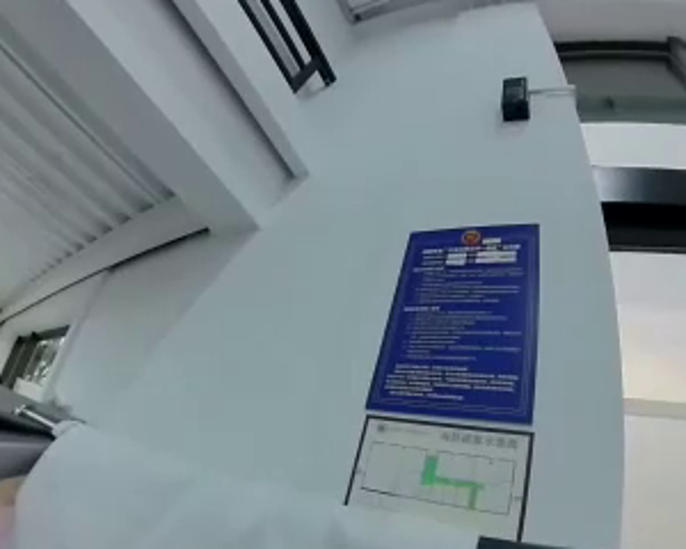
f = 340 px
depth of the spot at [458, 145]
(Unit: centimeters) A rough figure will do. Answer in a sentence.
The depth of the spot at [458, 145] is 103 cm.

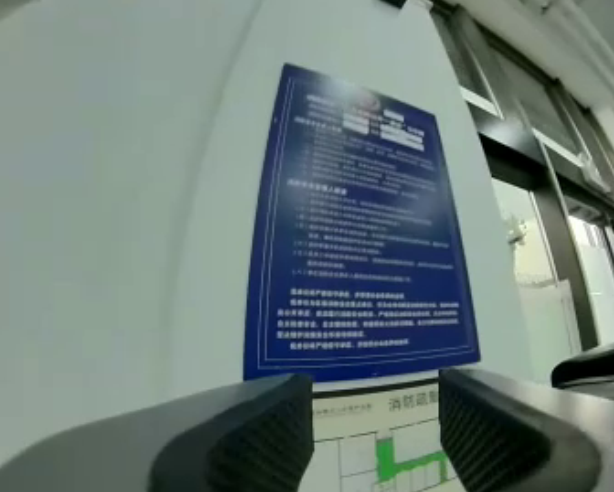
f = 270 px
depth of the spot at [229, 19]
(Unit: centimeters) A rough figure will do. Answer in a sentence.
The depth of the spot at [229, 19] is 43 cm.

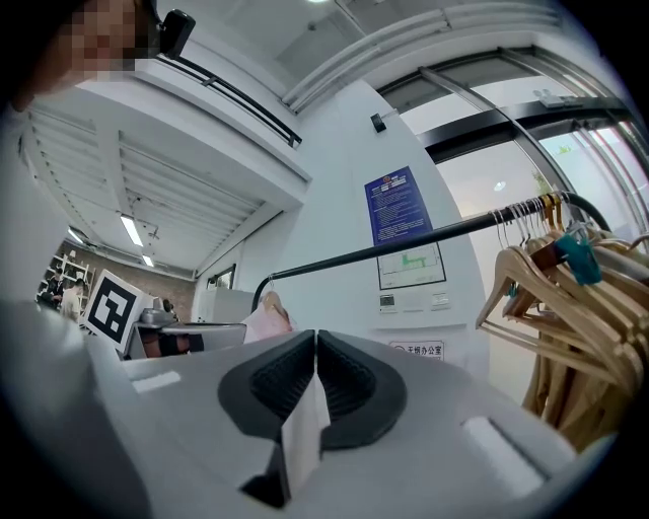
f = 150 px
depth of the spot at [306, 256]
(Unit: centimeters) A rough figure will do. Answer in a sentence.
The depth of the spot at [306, 256] is 112 cm.

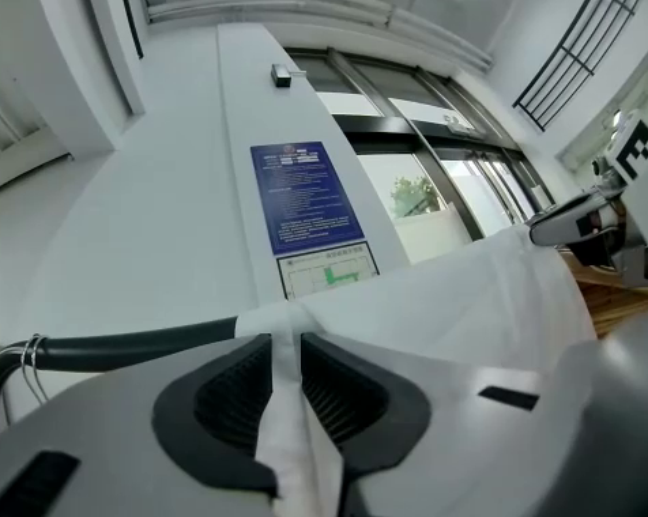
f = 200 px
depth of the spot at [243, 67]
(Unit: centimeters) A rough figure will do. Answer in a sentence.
The depth of the spot at [243, 67] is 89 cm.

